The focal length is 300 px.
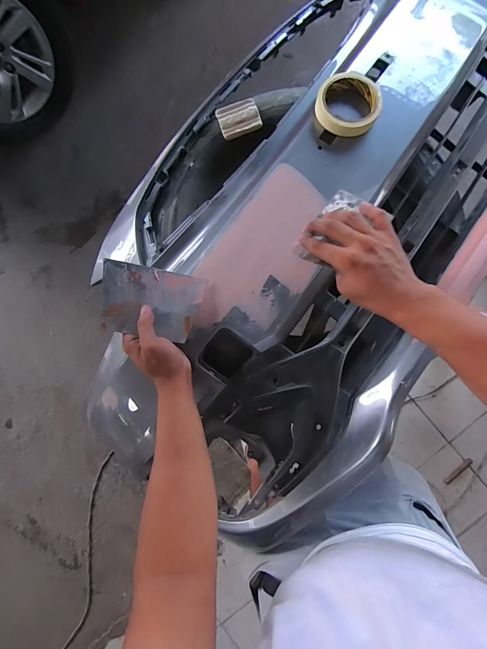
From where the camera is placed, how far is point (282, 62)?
1.51 m

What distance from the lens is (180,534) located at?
339 mm

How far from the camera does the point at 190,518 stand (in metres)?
0.35

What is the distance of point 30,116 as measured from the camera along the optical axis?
1.45 m

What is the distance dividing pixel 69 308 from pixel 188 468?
1.39 m

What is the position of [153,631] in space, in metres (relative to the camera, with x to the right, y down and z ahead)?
(-0.083, 0.283, 0.280)

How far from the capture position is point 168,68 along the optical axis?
1.58m

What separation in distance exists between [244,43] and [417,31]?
1.47m

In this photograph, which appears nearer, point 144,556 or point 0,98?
point 144,556

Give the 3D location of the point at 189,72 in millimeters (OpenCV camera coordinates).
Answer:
(-284, -1329, 1608)

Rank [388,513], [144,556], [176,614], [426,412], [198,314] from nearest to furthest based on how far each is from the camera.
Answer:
[176,614], [144,556], [198,314], [388,513], [426,412]

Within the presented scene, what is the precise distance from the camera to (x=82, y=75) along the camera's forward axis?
58.52 inches

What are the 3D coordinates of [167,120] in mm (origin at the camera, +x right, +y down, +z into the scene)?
(-421, -1140, 1698)

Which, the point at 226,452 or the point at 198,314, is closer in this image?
the point at 198,314

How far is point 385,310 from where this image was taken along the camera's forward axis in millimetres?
348

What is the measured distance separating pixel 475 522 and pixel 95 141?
100.86 inches

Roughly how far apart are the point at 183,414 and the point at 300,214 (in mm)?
333

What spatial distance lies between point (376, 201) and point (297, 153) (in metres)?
0.14

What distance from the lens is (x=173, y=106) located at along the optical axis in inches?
65.66

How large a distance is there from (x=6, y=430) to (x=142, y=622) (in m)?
1.53

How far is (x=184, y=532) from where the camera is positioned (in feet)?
1.12

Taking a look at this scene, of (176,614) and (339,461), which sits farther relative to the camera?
(339,461)

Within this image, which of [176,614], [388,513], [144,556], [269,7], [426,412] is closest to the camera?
[176,614]
